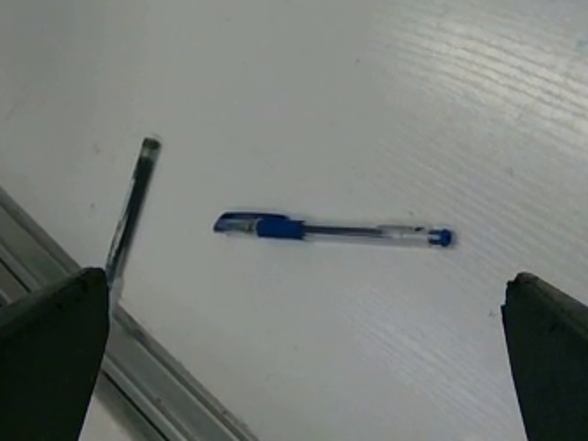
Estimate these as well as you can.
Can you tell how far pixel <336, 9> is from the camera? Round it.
35 centimetres
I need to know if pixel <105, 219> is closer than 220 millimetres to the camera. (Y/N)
N
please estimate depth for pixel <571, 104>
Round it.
27 centimetres
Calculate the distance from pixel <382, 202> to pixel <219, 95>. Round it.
13 centimetres
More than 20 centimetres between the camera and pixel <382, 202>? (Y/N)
Y
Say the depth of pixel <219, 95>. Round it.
41 centimetres
